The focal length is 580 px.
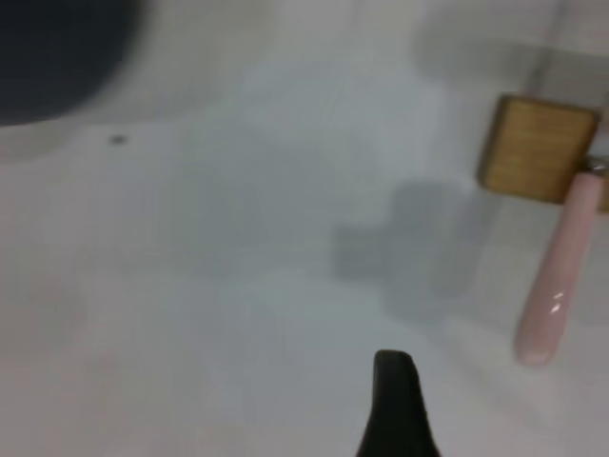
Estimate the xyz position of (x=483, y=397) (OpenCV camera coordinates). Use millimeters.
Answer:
(78, 70, 248)

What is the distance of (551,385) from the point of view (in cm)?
24.2

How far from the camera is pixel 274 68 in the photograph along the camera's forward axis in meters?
0.239

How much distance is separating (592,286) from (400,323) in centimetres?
7.7

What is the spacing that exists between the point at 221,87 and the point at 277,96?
0.96 inches

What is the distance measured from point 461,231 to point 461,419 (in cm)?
8.2

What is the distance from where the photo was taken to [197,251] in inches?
10.16

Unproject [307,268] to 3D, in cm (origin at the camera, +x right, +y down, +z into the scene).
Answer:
(0.4, 1.5, 25.1)

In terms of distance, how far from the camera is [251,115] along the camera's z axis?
0.243 meters

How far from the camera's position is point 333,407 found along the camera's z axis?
0.856 ft

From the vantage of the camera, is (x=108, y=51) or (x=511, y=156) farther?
(x=108, y=51)

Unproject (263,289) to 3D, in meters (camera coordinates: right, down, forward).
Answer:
(-0.016, 0.025, 0.256)

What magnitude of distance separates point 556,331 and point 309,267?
0.100 metres

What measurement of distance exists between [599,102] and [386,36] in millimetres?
83

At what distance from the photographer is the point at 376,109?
23.4 centimetres

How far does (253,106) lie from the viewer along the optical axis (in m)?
0.243

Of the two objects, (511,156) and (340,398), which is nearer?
(511,156)

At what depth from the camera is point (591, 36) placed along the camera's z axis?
0.707ft

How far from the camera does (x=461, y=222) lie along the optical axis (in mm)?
236

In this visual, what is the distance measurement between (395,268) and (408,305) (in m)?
0.017
